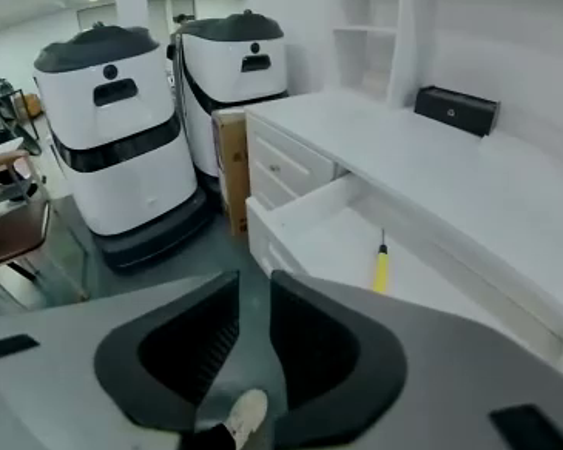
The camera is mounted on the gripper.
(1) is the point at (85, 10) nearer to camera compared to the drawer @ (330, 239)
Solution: no
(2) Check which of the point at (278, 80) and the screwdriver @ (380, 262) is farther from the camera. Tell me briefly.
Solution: Probably the point at (278, 80).
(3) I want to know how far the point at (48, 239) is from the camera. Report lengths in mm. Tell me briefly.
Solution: Somewhere near 698 millimetres.
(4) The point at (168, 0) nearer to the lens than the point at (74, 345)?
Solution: no
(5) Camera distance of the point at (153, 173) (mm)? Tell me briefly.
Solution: Looks like 888 millimetres.
